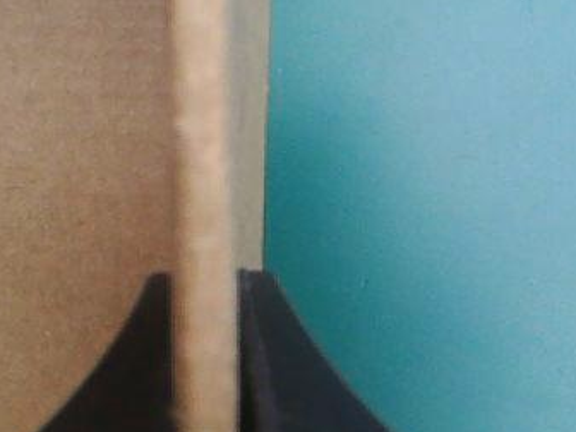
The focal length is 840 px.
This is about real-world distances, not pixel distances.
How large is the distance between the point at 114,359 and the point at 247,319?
0.018 metres

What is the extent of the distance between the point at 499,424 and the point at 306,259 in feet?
0.285

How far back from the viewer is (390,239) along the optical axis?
32.7cm

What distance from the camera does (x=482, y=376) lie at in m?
0.321

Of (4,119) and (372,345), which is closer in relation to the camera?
(4,119)

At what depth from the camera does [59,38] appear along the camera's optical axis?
153 millimetres

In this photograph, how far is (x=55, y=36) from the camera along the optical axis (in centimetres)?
15.3

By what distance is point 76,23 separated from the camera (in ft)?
0.501

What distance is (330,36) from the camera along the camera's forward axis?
0.333 m

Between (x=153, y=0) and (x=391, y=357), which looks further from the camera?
(x=391, y=357)

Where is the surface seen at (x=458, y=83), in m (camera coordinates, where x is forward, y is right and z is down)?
(0.326, 0.064, -0.051)

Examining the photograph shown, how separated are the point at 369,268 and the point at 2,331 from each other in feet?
0.592

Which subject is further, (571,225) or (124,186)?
(571,225)

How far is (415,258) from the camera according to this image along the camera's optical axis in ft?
1.068

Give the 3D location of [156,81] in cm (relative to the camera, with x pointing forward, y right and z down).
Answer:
(15.7, -2.5, -2.5)

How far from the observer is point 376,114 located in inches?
12.97

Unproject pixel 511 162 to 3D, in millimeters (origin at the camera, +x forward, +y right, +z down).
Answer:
(322, 82, -21)

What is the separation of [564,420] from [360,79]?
0.458 feet

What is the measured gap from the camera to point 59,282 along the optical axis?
0.166 meters

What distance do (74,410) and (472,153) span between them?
0.260 m
